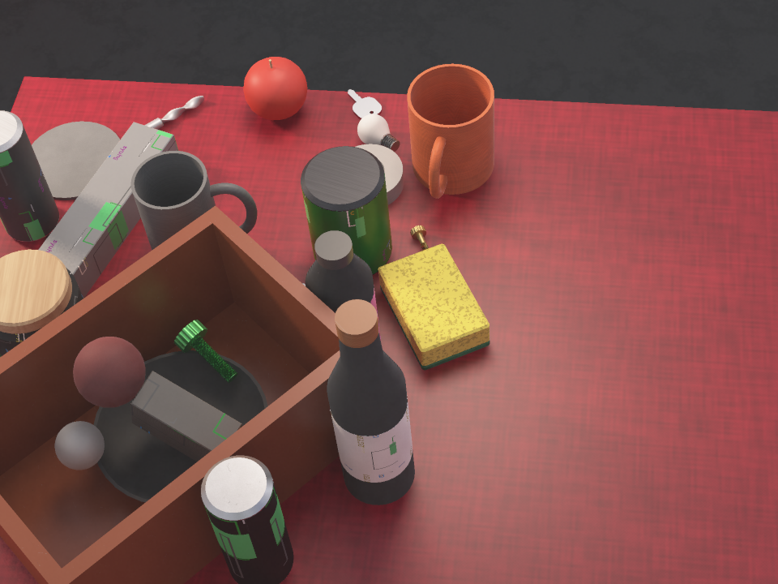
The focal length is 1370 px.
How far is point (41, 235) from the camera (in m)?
1.309
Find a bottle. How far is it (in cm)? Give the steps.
Position in the image: (369, 410)
Edges: (329, 407), (407, 397)
Apparent span = √((407 − 329)² + (407 − 397)²) = 79 px
Actual span ≈ 5.8 cm
Depth = focal length × actual span ÷ apparent span = 1370 × 5.8 ÷ 79 = 100.6 cm
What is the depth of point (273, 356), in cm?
121.8
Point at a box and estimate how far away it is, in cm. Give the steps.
Position in the image: (180, 418)
Edges: (137, 394), (221, 443)
Apparent span = √((221 − 137)² + (443 − 394)²) = 97 px
Actual span ≈ 7.8 cm
Depth = focal length × actual span ÷ apparent span = 1370 × 7.8 ÷ 97 = 110.2 cm
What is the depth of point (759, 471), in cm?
112.4
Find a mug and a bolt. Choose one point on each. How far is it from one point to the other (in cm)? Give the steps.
Mug: pixel (451, 146), depth ≈ 126.0 cm
Bolt: pixel (198, 342), depth ≈ 117.8 cm
Gap in the image plane ≈ 28.4 cm
Depth gap = 126.0 − 117.8 = 8.2 cm
Straight-line distance = √(gap in the image plane² + depth gap²) = √(28.4² + 8.2²) = 29.6 cm
